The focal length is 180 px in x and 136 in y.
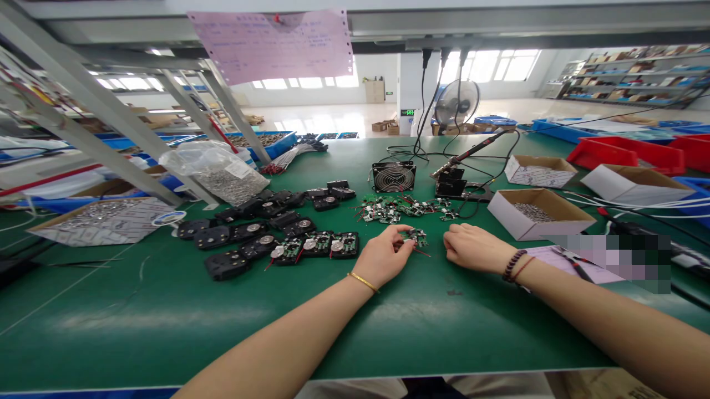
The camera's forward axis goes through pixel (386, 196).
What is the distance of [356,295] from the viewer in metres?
0.230

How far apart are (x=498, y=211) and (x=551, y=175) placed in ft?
0.912

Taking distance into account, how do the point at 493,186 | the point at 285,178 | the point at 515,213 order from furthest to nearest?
1. the point at 285,178
2. the point at 493,186
3. the point at 515,213

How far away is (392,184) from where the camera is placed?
0.532m

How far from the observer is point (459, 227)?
0.353 metres

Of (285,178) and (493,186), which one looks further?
(285,178)

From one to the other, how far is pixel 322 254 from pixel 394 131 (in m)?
3.529

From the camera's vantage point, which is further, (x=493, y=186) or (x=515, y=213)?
(x=493, y=186)

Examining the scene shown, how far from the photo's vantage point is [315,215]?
0.483m

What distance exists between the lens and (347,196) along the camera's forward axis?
516 mm

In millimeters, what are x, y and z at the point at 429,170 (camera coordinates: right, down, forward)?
(176, -139, 732)

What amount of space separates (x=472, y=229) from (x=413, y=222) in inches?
5.50

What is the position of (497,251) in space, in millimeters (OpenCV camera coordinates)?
(166, 108, 265)

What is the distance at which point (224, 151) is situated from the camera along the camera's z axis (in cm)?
48.6

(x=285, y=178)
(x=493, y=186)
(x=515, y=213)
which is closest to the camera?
(x=515, y=213)

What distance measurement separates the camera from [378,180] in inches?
20.52

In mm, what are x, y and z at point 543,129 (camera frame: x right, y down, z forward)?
(898, -510, 1013)

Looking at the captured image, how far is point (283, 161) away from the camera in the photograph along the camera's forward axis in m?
0.738

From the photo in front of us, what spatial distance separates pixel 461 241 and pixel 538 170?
0.434 m

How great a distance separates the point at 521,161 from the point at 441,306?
0.633m

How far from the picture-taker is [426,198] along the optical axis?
1.893 feet

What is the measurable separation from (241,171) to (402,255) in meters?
0.534
